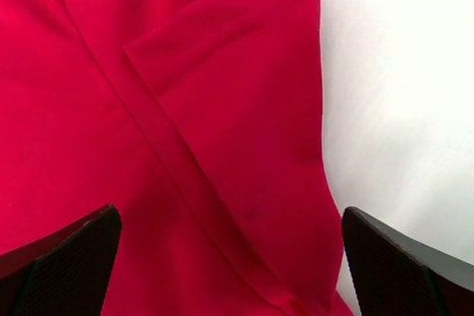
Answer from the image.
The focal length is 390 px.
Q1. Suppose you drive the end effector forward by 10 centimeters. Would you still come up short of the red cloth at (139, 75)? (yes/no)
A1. No.

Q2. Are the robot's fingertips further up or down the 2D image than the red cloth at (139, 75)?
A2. Down.

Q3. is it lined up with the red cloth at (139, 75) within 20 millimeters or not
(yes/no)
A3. No.

